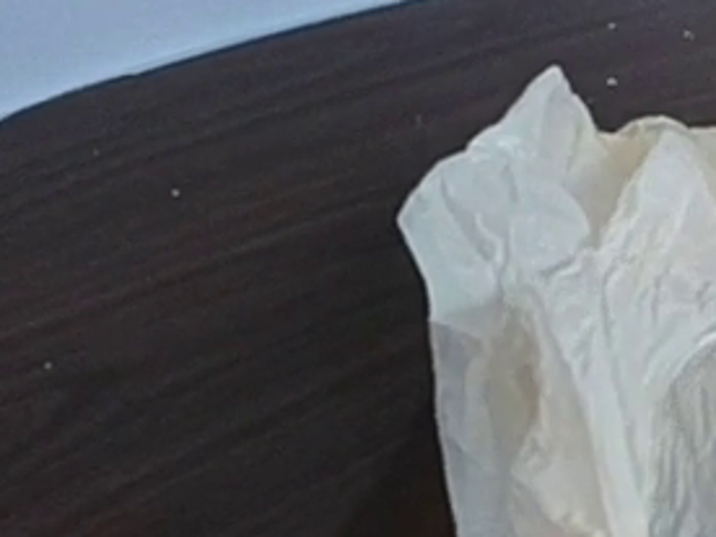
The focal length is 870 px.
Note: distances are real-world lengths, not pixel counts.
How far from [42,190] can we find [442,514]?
11.11 inches

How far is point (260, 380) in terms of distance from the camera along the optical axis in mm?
353

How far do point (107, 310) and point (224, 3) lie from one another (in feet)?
0.905

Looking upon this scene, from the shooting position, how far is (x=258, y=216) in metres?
0.430

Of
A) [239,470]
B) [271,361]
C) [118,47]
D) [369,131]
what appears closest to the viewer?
[239,470]

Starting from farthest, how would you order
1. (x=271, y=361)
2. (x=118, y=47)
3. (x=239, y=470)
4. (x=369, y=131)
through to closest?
(x=118, y=47), (x=369, y=131), (x=271, y=361), (x=239, y=470)

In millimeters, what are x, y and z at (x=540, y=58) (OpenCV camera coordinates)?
(117, -140, 557)

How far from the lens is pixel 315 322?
37.5cm

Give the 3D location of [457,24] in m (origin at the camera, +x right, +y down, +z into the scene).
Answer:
(0.065, -0.170, 0.593)

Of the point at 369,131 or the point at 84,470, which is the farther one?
the point at 369,131

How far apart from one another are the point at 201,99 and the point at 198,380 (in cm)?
21.9

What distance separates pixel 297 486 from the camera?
12.33 inches

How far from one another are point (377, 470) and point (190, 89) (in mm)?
298

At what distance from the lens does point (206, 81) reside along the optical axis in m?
0.532

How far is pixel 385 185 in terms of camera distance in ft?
1.471

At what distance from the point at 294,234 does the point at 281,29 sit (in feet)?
0.730

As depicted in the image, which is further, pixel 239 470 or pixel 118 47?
pixel 118 47

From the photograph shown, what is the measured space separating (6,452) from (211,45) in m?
0.341

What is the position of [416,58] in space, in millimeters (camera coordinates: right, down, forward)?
(35, -135, 551)

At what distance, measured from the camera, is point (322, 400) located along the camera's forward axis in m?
0.344

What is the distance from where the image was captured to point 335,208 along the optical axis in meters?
0.434

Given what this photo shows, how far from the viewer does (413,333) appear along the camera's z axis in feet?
1.213
